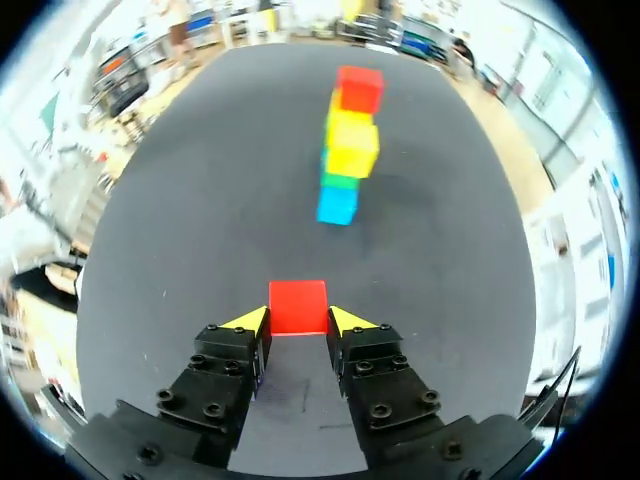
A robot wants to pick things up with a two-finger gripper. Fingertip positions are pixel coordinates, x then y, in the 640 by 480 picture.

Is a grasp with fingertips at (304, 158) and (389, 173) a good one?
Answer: Yes

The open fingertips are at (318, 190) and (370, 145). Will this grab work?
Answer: No

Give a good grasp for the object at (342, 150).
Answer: [[302, 102], [402, 128]]

